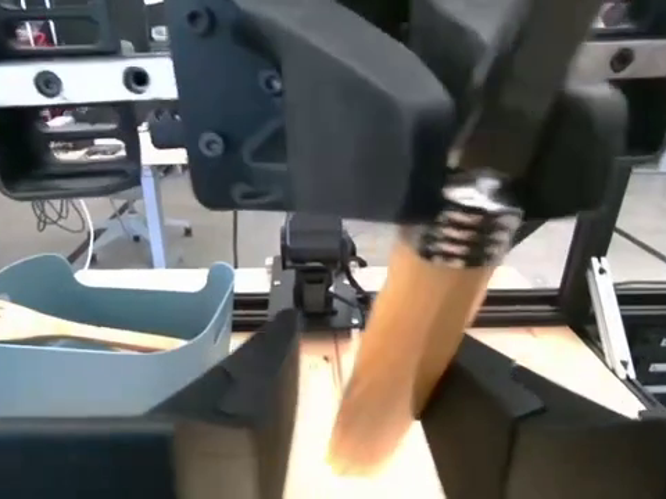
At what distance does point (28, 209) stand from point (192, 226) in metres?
1.431

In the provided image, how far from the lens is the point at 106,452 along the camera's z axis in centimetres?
3.4

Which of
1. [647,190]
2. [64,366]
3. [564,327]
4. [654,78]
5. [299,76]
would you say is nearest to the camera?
[299,76]

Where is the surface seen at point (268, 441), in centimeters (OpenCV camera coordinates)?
(-1.0, 2.9, 6.8)

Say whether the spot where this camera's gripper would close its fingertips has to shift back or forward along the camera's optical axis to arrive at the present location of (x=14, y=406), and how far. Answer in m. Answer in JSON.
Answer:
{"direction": "forward", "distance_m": 0.314}

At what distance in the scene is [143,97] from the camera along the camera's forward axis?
0.106 meters

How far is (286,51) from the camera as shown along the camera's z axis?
69mm

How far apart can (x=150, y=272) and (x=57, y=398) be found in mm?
361

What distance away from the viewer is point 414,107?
0.046m

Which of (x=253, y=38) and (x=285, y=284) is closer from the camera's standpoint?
(x=253, y=38)

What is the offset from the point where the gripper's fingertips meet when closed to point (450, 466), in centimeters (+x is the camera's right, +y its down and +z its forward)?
(1.6, 1.9, -2.9)

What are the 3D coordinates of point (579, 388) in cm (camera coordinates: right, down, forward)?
(28.8, 16.4, 53.5)

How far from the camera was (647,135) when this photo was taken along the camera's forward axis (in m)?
0.134

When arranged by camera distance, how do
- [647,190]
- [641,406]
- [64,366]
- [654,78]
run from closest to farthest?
[654,78]
[64,366]
[641,406]
[647,190]

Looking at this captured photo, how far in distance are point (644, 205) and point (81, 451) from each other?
4.663 meters

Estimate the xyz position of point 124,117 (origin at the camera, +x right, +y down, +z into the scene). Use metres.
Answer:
(-0.055, -0.035, 0.116)

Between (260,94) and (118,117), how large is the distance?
1.84 inches

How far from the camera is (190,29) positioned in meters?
0.088

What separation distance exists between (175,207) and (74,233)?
722 mm

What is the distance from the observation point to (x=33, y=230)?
3023 millimetres

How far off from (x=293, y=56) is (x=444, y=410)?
66 mm

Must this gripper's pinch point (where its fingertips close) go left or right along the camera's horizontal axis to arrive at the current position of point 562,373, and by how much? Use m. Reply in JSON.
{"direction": "right", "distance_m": 0.276}

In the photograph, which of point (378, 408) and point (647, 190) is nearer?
point (378, 408)

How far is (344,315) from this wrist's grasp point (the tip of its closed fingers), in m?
0.515

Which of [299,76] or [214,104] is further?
[214,104]

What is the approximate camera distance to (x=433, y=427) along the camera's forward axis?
88mm

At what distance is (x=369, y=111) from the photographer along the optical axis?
0.174 ft
